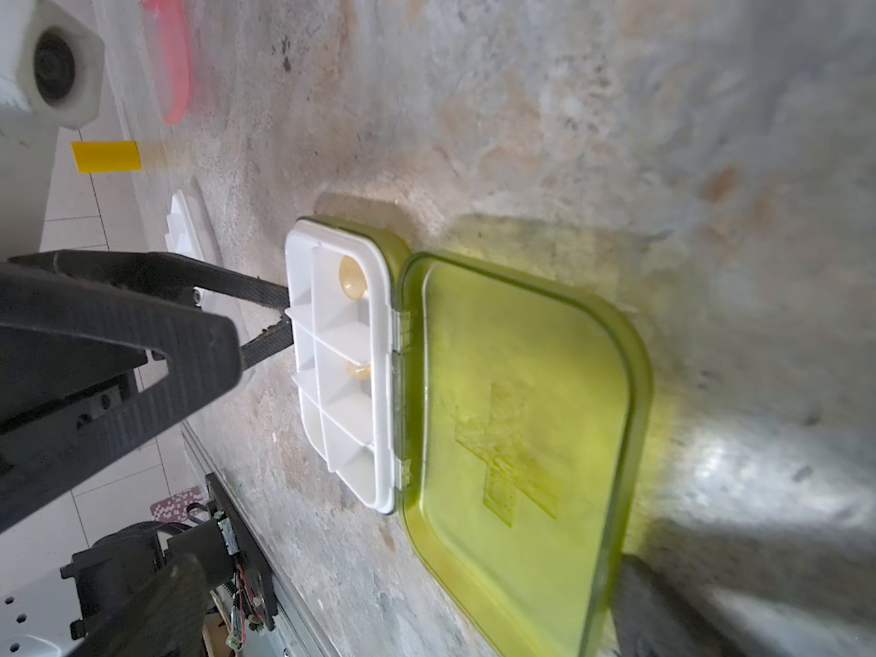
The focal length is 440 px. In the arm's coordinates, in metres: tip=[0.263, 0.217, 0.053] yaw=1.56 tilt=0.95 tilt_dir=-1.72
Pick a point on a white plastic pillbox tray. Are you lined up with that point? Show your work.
White plastic pillbox tray: at (342, 330)
Spot straight below the gripper: (522, 497)
Gap right in the image ≈ -0.076 m
Gap up in the image ≈ 0.022 m
Image right, in the arm's axes = (cos(yaw), sin(yaw)) = (cos(1.56), sin(1.56)) = (0.011, 1.000)
Image up, in the arm's axes = (-sin(yaw), cos(yaw)) = (-1.000, 0.011)
Move = gap right × image right + gap up × image up = -0.076 × (0.011, 1.000) + 0.022 × (-1.000, 0.011) = (-0.023, -0.076) m
Goal = tip + move = (0.263, 0.217) + (-0.023, -0.076) = (0.240, 0.141) m
Distance to move = √((-0.023)² + (-0.076)²) = 0.079 m
Lined up (within 0.02 m)? 0.079 ≥ 0.02, so no
